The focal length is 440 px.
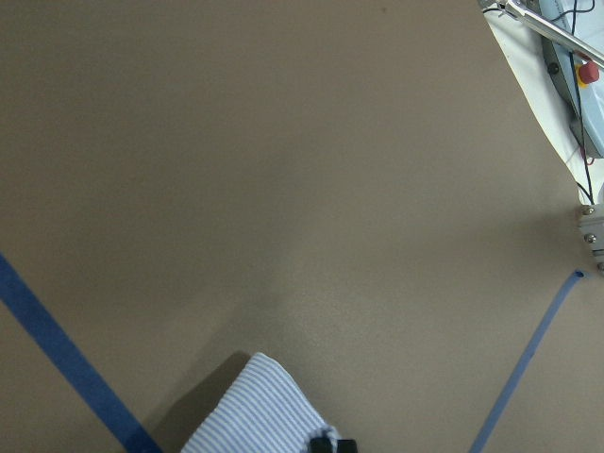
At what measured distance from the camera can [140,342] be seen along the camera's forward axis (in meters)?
0.193

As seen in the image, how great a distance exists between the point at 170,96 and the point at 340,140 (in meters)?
0.105

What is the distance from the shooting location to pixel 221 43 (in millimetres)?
240

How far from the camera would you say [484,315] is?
1.052ft

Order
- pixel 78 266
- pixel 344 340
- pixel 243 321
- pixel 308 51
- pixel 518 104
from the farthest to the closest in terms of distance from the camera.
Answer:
pixel 518 104
pixel 308 51
pixel 344 340
pixel 243 321
pixel 78 266

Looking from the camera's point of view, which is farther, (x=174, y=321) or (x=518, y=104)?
(x=518, y=104)

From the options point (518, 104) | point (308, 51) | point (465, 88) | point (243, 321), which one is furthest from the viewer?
point (518, 104)

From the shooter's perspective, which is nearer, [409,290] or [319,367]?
[319,367]

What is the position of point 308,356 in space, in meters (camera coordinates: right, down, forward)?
(0.003, 0.068, 0.236)

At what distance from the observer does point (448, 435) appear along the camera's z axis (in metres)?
0.282

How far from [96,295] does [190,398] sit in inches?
2.45

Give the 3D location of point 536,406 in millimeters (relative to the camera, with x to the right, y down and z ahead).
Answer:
(179, 135, 334)

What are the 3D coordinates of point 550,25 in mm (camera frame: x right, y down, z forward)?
(326, -267, 574)

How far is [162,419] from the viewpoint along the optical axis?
7.57 inches

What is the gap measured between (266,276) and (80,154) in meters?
0.105

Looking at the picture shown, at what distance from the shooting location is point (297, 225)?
247 millimetres

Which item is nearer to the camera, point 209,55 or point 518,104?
point 209,55

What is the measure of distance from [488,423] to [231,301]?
209 millimetres

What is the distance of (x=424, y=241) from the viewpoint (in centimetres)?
29.9

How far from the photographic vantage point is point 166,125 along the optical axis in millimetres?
216

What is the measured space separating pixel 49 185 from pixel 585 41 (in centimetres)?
74.9

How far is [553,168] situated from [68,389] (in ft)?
1.370

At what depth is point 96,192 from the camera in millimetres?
194
